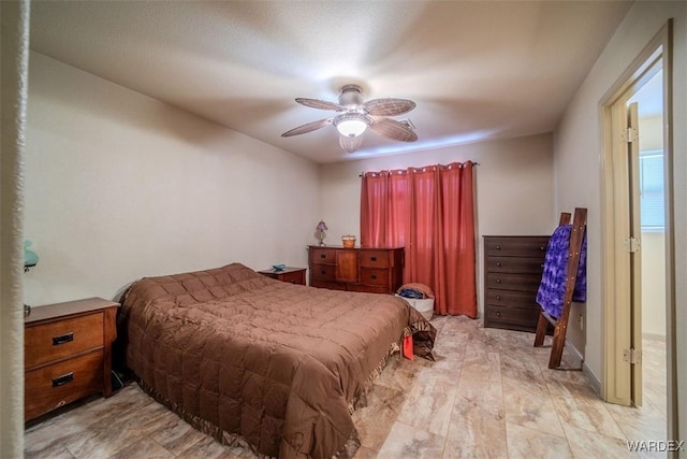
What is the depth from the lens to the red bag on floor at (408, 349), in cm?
262.5
